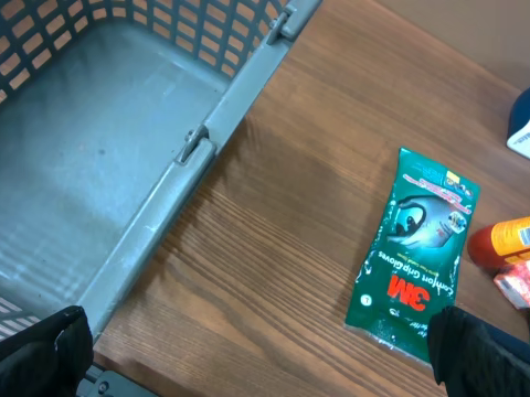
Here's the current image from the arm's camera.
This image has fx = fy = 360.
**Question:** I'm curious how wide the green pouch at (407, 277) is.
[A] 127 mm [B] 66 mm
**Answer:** A

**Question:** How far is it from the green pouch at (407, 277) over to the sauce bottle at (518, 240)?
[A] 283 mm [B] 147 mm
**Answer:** B

